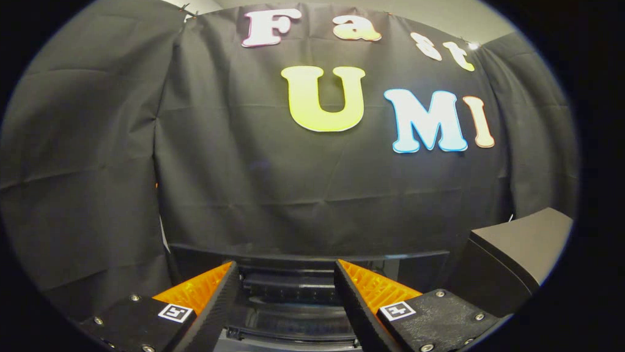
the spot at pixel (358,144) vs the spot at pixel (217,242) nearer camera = The spot at pixel (217,242).
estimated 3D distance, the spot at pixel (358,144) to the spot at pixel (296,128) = 23.4 cm.
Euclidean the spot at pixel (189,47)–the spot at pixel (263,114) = 52.9 cm.
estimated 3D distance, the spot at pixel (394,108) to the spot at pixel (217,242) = 88.6 cm.
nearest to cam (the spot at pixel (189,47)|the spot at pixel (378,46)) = The spot at pixel (189,47).
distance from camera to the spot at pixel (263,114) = 66.8 cm.
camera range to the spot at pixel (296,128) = 70.0 cm.
